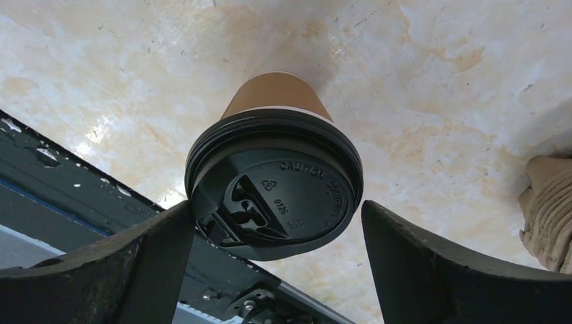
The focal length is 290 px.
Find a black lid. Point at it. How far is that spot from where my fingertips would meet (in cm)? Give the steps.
Where the fingertips would meet: pixel (278, 204), depth: about 14.9 cm
Black lid: pixel (274, 173), depth: about 12.4 cm
Forward = object depth - fingertip depth = 12.4 - 14.9 = -2.5 cm
Right of the fingertips: about -0.1 cm
Down from the fingertips: about -1.6 cm
Total distance = sqrt(forward^2 + right^2 + down^2) = sqrt((-2.5)^2 + (-0.1)^2 + (-1.6)^2) = 3.0 cm
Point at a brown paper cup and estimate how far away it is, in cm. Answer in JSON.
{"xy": [274, 90], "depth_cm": 16.4}
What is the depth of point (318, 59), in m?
0.202
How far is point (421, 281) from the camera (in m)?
0.085
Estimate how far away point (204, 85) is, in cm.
21.1
